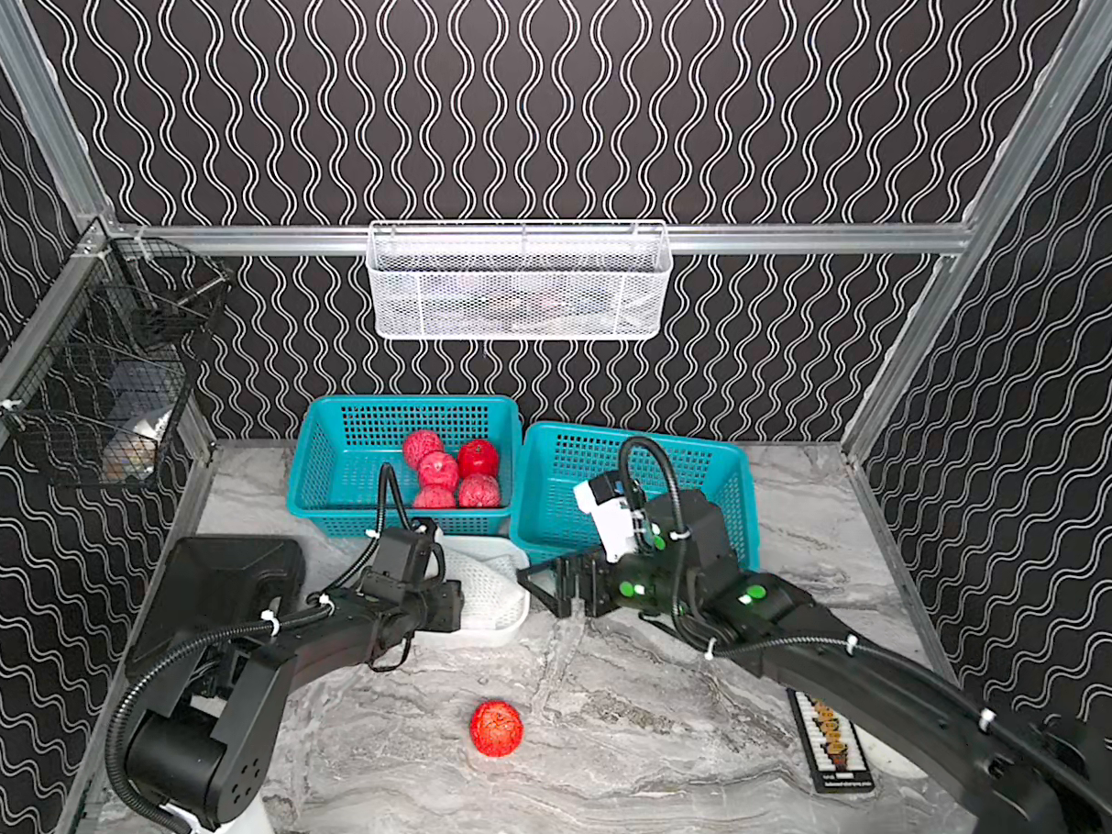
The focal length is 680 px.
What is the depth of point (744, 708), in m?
0.92
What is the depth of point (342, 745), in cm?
89.4
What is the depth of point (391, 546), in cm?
76.7
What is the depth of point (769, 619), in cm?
57.7
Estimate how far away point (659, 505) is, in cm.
64.0
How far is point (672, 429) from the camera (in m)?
1.25
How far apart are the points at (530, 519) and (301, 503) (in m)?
0.35
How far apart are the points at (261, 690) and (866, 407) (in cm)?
111.8
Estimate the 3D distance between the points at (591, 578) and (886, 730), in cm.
28.6
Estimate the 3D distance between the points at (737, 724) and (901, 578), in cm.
43.3
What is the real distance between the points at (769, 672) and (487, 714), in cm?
38.9
